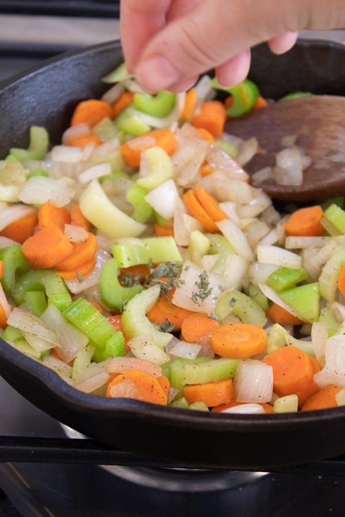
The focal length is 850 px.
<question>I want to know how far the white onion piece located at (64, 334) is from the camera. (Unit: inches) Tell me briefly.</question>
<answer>Its depth is about 14.0 in.</answer>
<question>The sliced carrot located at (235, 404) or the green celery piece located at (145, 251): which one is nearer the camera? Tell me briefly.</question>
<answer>The sliced carrot is nearer.</answer>
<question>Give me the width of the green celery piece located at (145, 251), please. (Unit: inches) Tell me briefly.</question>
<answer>I'd say 0.5 in.</answer>
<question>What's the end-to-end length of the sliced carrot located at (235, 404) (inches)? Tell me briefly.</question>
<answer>I'd say 0.9 in.</answer>
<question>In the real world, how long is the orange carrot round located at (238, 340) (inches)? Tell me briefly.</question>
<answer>Looks like 0.9 in.</answer>
